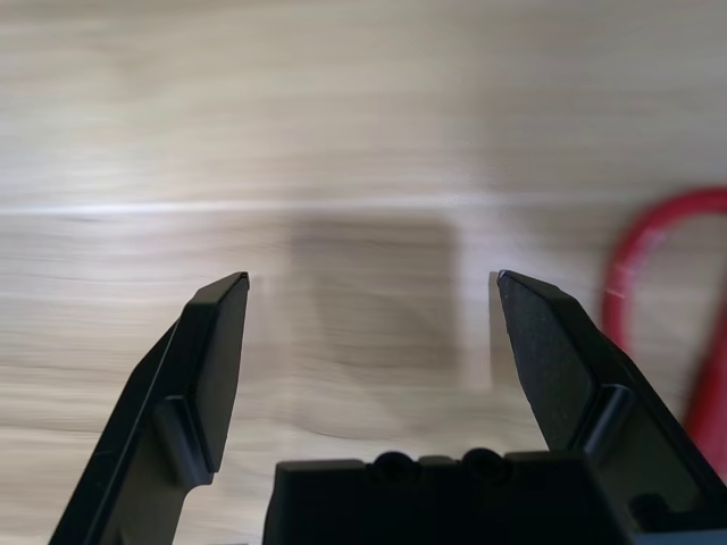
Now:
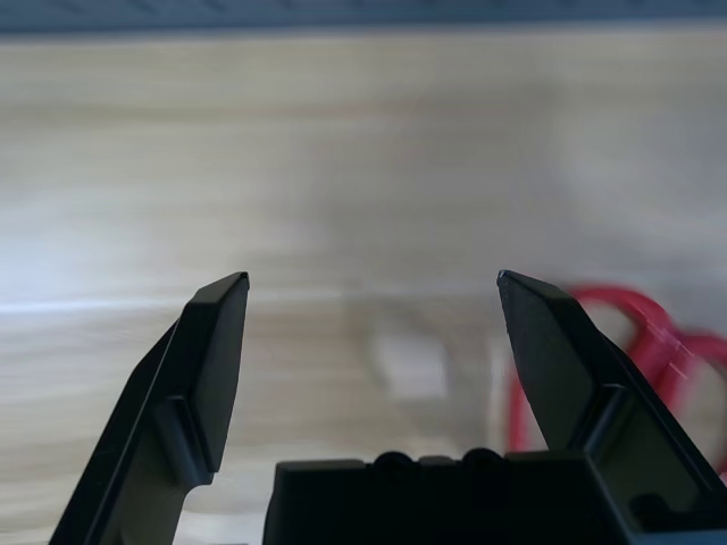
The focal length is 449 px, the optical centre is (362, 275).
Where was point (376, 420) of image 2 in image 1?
hidden
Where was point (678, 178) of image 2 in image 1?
out of view
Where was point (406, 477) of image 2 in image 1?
on the gripper
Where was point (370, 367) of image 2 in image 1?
hidden
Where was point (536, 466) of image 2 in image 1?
on the gripper
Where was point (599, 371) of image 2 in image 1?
on the gripper
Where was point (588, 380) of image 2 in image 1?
on the gripper
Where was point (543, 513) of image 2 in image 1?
on the gripper
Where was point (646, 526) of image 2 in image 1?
on the gripper
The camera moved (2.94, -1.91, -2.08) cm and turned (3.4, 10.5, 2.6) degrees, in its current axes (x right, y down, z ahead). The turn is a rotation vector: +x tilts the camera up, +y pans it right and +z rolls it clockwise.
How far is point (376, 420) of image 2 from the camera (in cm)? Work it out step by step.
Match in image 1: hidden, so can't triangulate
Depth ≈ 16.7 cm
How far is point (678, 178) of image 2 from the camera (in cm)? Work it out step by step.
Match in image 1: out of view, so can't triangulate
Depth ≈ 16.5 cm
